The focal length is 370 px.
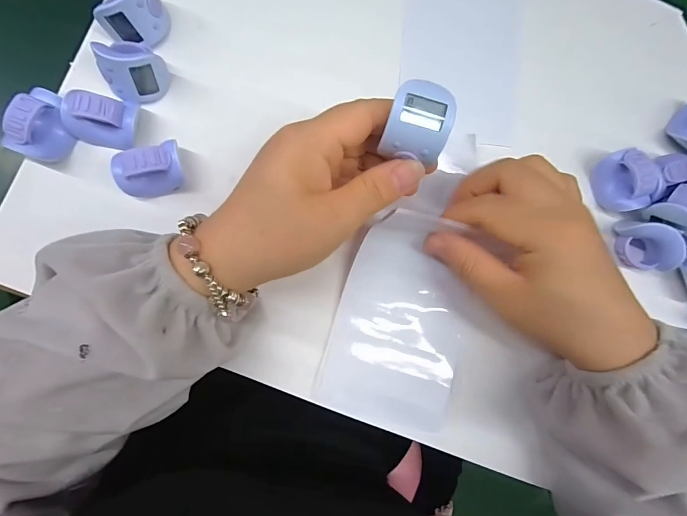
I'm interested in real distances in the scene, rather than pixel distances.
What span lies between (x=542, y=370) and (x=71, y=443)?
27.1 cm

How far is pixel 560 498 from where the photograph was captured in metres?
0.24

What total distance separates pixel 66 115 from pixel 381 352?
0.25 metres

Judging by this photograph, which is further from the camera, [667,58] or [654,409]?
[667,58]

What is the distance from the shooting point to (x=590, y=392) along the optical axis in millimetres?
199

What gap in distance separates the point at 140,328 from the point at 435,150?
6.31 inches

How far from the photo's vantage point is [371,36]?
0.31 meters

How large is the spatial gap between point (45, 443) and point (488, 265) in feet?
0.80

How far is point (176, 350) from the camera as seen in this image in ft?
0.57

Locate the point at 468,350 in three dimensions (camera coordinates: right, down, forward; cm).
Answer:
(8.4, 6.2, 25.1)

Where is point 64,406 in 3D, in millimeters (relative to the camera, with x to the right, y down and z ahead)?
(-131, 70, 176)

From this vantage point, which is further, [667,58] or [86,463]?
[667,58]

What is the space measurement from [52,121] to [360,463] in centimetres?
33.2

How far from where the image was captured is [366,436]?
0.33 metres

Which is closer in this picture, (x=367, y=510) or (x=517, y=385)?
(x=517, y=385)

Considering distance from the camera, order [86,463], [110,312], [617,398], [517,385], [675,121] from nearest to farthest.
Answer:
1. [110,312]
2. [617,398]
3. [86,463]
4. [517,385]
5. [675,121]

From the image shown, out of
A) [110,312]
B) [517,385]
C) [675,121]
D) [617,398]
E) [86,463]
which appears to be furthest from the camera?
[675,121]

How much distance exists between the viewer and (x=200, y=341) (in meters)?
0.19

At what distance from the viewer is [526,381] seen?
24.3 centimetres

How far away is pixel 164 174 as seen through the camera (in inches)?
8.97

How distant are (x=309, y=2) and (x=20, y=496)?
0.37 meters

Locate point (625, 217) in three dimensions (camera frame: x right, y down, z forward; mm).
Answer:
(205, -30, 271)

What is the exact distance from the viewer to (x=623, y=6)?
29.1cm
